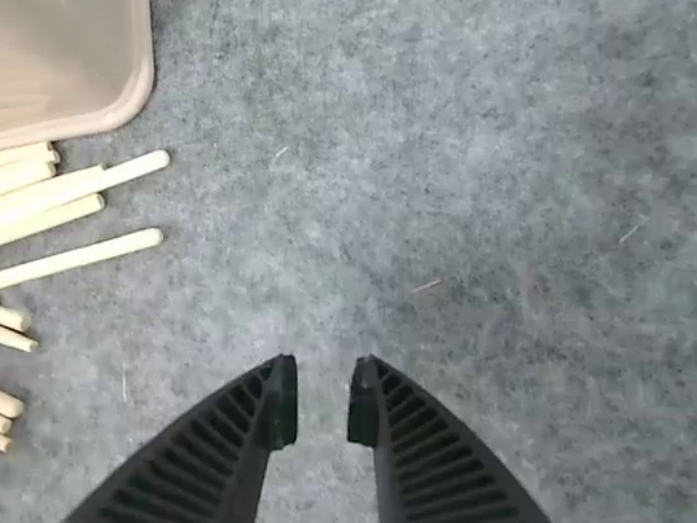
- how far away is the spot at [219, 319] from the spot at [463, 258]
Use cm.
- ~7.6 centimetres
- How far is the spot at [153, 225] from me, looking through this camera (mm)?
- ~192 millimetres
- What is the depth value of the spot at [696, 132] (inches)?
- ~6.5 inches
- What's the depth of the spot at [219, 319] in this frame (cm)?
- ~18.0 centimetres
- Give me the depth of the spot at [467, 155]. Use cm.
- ~17.7 centimetres
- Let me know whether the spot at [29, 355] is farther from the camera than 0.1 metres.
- yes
